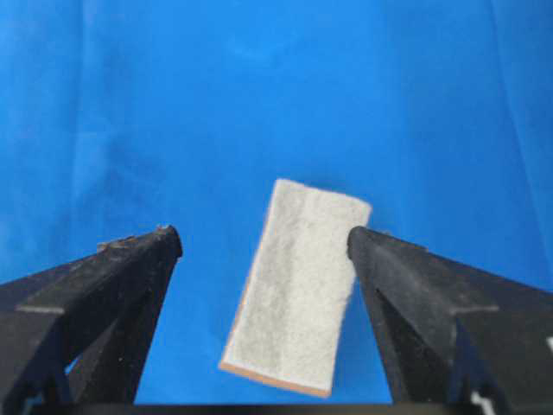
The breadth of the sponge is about 55 millimeters.
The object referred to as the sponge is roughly 111 millimeters long.
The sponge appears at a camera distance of 301 millimeters.
